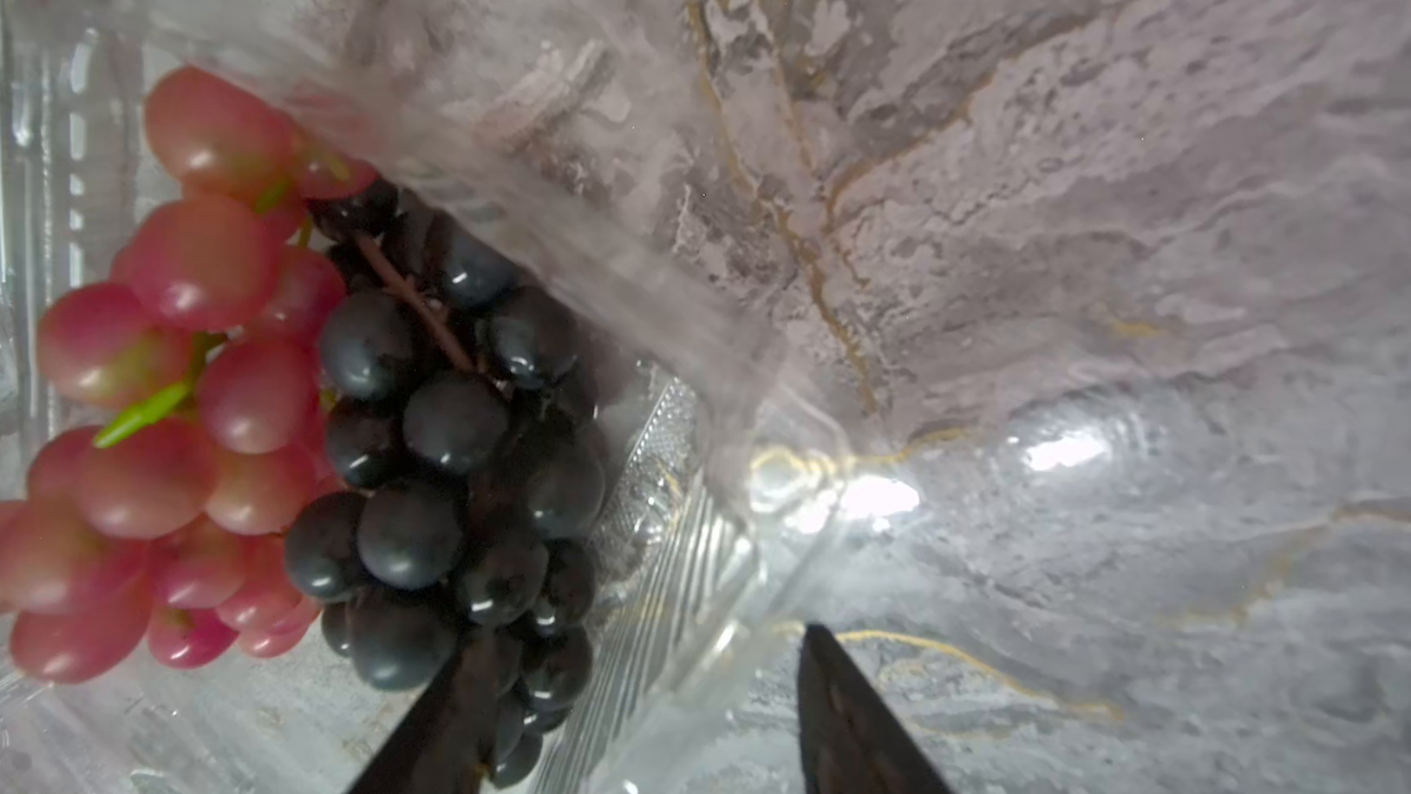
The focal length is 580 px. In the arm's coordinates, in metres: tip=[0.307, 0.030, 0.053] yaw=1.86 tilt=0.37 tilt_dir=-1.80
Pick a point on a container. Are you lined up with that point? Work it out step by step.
Container: pixel (44, 16)
Where the gripper would land: (701, 509)
Offset right in the picture ≈ -0.185 m
Offset up in the picture ≈ 0.105 m
Picture right, in the arm's axes = (cos(yaw), sin(yaw)) = (cos(1.86), sin(1.86)) = (-0.285, 0.958)
Picture up, in the arm's axes = (-sin(yaw), cos(yaw)) = (-0.958, -0.285)
Move = offset right * picture right + offset up * picture up = -0.185 * (-0.285, 0.958) + 0.105 * (-0.958, -0.285) = (-0.048, -0.207) m
Target = tip + move = (0.307, 0.030) + (-0.048, -0.207) = (0.259, -0.177) m
Distance to move = sqrt((-0.048)^2 + (-0.207)^2) = 0.212 m
Lined up (within 0.02 m)? 0.212 >= 0.02, so no
